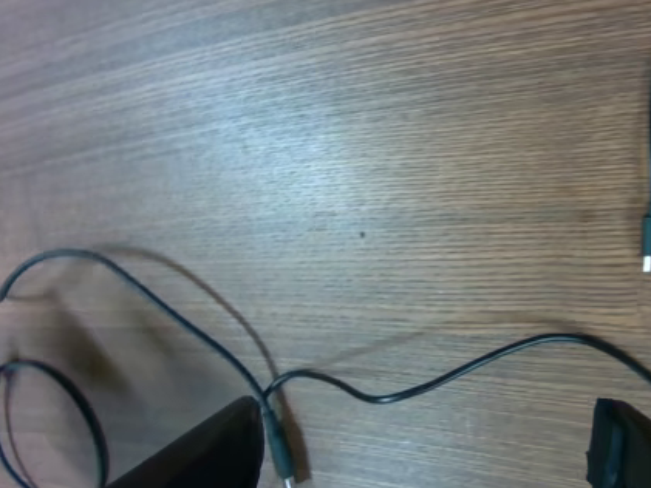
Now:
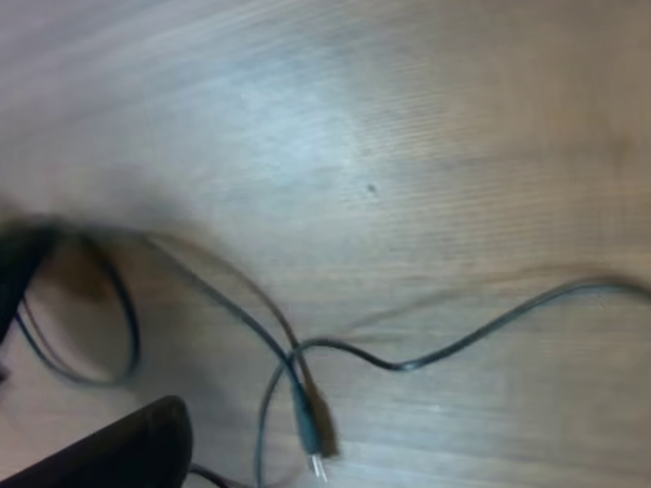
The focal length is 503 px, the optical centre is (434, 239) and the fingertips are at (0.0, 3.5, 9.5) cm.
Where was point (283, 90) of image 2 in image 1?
[288, 139]
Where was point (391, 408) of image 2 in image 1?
[365, 441]
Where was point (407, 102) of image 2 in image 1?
[403, 162]
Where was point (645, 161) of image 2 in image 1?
[607, 230]
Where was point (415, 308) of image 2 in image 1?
[394, 347]
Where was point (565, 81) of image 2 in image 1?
[542, 155]
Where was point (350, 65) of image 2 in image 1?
[353, 124]
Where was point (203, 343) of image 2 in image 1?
[175, 369]
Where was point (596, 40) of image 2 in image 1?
[570, 121]
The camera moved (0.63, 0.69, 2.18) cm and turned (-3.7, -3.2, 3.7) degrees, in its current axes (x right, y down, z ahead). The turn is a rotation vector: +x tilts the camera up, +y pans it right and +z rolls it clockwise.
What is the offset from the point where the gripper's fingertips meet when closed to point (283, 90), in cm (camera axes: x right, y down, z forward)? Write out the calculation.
Match in image 1: (288, 139)
Lens distortion: small
With the camera's turn undone = (288, 139) rotated by (3.7, 3.2, -3.7) degrees = (309, 115)
Disparity in x = 309 − 283 = 26 px
Pixels from centre = 309 − 434 = -125 px
Depth = (focal length × move right − pixels from centre × move ahead) ÷ disparity = (503 × 0.63 − (-125) × 2.18) ÷ 26 = (316.89 − (-272.5)) ÷ 26 = 589.39 ÷ 26 = 22.7 cm
Right of the camera = (x − centre x) × depth ÷ focal length = (283 − 434) × 22.7 ÷ 503 = -6.8 cm
Down from the camera = (y − centre y) × depth ÷ focal length = (90 − 239) × 22.7 ÷ 503 = -6.7 cm
From the fingertips = (right, down, depth) − fingertips = (-6.8, -6.7, 22.7) − (0.0, 3.5, 9.5) = (-6.8, -10.2, 13.2) cm
Between the fingers? no
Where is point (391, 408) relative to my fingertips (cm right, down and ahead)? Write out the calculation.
Match in image 1: (365, 441)
Lens distortion: small
With the camera's turn undone = (365, 441) rotated by (3.7, 3.2, -3.7) degrees = (406, 406)
Disparity in x = 406 − 391 = 15 px
Pixels from centre = 406 − 434 = -28 px
Depth = (focal length × move right − pixels from centre × move ahead) ÷ disparity = (503 × 0.63 − (-28) × 2.18) ÷ 15 = (316.89 − (-61.04)) ÷ 15 = 377.93 ÷ 15 = 25.2 cm
Right of the camera = (x − centre x) × depth ÷ focal length = (391 − 434) × 25.2 ÷ 503 = -2.2 cm
Down from the camera = (y − centre y) × depth ÷ focal length = (408 − 239) × 25.2 ÷ 503 = 8.5 cm
From the fingertips = (right, down, depth) − fingertips = (-2.2, 8.5, 25.2) − (0.0, 3.5, 9.5) = (-2.2, 5.0, 15.7) cm
Between the fingers? no
